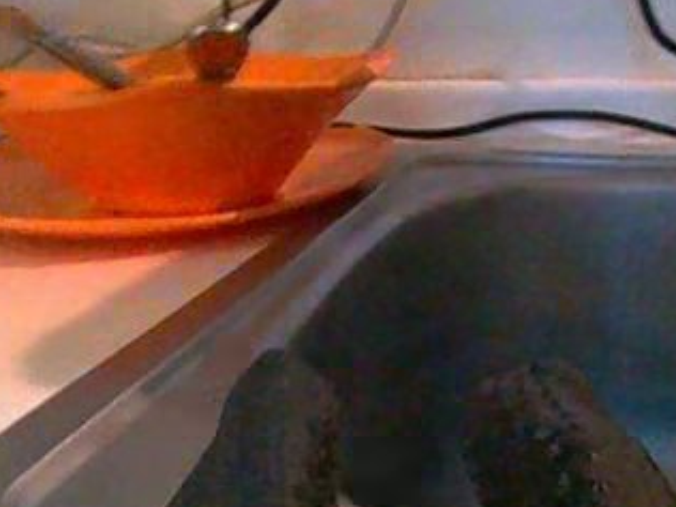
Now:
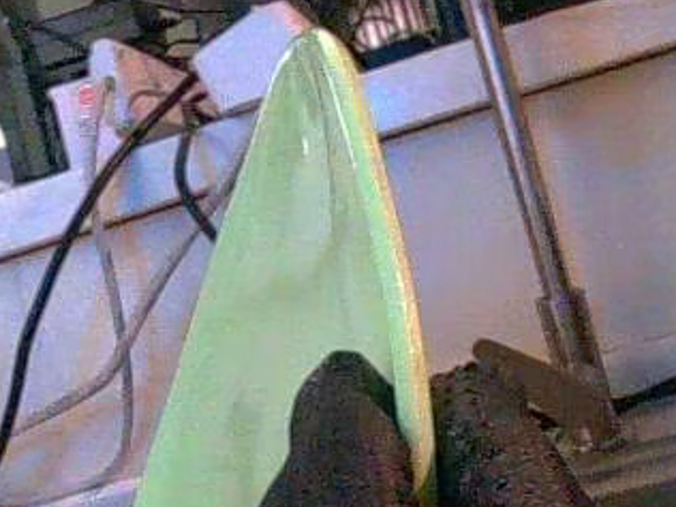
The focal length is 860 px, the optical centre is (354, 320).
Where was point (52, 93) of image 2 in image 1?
out of view
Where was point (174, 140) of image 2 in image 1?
out of view
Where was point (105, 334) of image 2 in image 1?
out of view
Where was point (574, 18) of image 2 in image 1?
out of view
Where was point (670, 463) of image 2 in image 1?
out of view
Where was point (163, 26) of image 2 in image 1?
out of view
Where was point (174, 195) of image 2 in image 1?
out of view
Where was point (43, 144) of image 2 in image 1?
out of view
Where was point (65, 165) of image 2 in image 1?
out of view
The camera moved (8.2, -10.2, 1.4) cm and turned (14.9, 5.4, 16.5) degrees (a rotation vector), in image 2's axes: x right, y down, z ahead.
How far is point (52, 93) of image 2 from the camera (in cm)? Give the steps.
Same point in image 1: out of view, so can't triangulate
Depth ≈ 56.3 cm
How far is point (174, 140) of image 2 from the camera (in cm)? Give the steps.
Same point in image 1: out of view, so can't triangulate
Depth ≈ 48.9 cm
